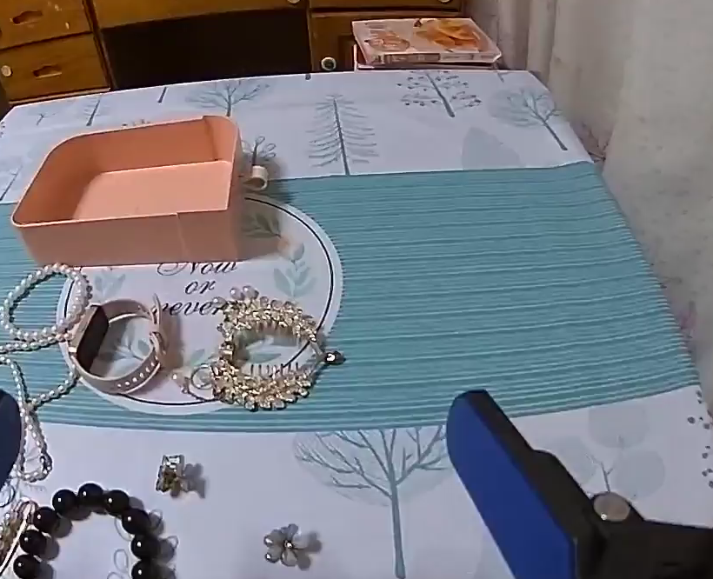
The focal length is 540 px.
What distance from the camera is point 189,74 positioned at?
1438 mm

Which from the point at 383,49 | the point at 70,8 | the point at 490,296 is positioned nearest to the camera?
the point at 490,296

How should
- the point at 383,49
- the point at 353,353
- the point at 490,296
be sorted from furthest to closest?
1. the point at 383,49
2. the point at 490,296
3. the point at 353,353

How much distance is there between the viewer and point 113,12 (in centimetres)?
98.6

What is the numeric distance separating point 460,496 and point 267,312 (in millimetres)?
168

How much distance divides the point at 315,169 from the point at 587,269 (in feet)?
0.786

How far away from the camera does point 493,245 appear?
38.3cm

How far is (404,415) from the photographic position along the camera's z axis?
295 mm

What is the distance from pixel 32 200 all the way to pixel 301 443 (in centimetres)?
29.2

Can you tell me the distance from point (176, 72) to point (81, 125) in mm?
1015

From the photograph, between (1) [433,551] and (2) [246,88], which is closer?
(1) [433,551]

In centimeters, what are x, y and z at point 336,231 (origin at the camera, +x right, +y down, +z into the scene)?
(-1.4, -4.3, 39.5)

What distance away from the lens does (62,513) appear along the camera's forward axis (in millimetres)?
236

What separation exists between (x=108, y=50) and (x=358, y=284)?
108.4cm

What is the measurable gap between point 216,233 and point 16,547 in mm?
242

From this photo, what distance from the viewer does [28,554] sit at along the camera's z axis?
21.8 centimetres

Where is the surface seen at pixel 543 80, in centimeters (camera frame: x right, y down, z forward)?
(31.5, -32.1, 77.5)

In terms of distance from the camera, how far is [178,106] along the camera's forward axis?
0.531 meters

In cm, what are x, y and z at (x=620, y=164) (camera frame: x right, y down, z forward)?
(27.4, -11.6, 48.2)

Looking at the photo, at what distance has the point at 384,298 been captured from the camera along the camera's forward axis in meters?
0.351

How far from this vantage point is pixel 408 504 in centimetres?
26.0

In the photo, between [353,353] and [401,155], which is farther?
[401,155]

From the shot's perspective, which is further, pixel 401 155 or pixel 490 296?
pixel 401 155
